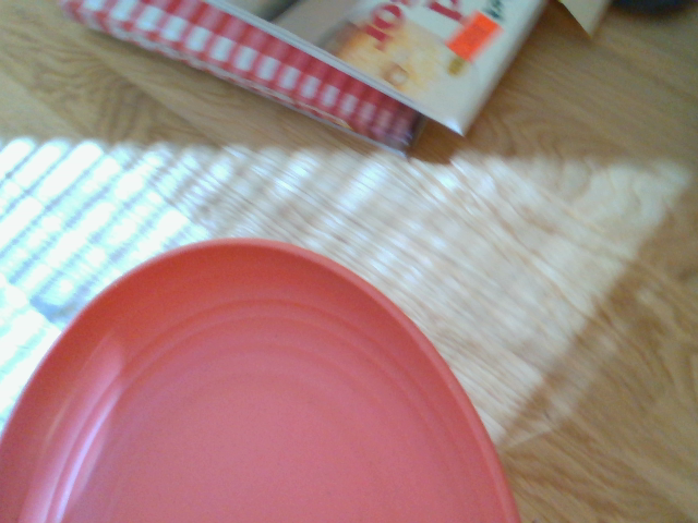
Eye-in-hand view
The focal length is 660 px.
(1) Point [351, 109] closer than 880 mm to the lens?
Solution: yes
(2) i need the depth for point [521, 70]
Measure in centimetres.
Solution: 39.6 cm
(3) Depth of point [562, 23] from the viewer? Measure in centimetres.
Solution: 40.5 cm
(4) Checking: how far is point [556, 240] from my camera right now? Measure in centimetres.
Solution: 36.1 cm
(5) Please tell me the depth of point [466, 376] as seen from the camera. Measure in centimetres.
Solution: 34.5 cm
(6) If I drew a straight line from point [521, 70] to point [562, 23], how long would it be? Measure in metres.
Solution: 0.041 m
